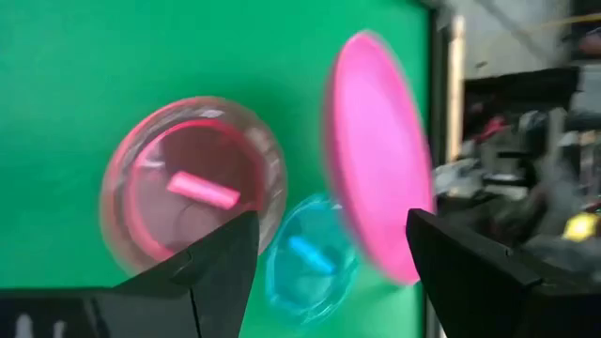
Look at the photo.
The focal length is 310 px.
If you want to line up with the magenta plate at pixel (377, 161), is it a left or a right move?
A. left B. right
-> B
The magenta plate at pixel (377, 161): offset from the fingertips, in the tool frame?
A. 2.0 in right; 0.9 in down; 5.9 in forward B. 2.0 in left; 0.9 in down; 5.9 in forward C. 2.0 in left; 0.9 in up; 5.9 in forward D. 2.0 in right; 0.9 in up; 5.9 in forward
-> A
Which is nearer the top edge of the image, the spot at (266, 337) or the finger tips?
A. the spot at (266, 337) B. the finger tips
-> B
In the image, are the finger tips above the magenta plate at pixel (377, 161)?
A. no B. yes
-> A
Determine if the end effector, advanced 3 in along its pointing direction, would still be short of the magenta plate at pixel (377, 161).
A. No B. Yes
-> B
